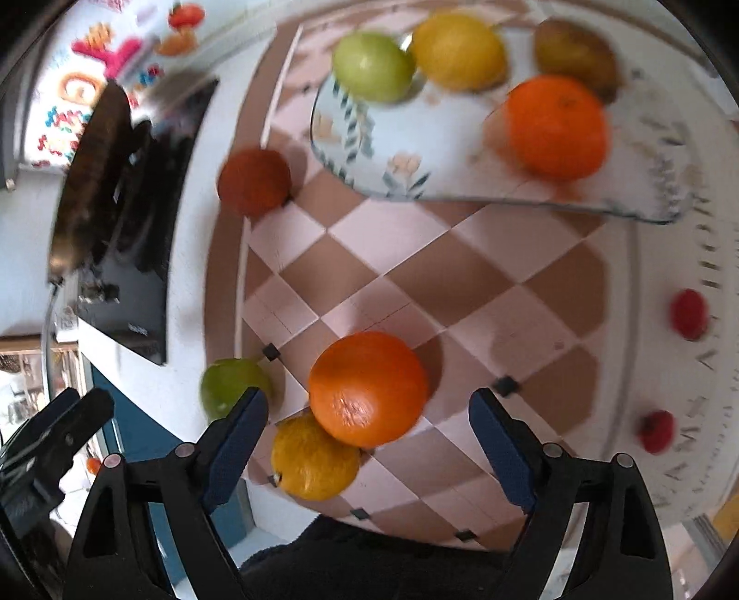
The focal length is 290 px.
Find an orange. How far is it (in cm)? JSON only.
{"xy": [368, 388], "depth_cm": 13.2}
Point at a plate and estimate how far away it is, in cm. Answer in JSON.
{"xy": [416, 148], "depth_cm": 16.1}
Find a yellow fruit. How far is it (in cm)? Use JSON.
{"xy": [314, 467], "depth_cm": 14.2}
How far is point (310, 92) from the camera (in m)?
0.202
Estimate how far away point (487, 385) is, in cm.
15.5
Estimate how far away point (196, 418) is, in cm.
25.7
